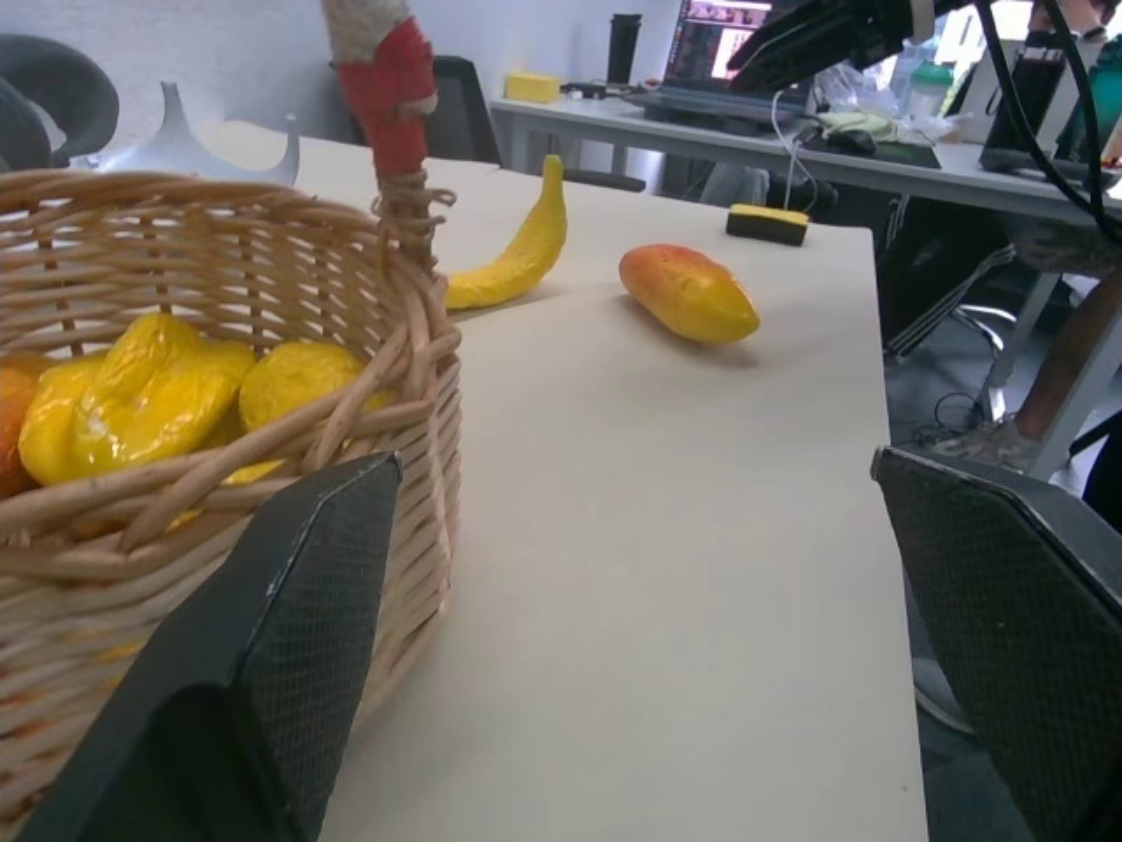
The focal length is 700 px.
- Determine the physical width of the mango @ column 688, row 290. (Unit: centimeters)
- I'd say 4.5 cm.
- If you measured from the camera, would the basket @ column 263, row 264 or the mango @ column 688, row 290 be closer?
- The basket is closest.
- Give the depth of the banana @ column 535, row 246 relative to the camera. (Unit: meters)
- Close to 0.437 m.
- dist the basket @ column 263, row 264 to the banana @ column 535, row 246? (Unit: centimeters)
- My estimate is 21.3 cm.
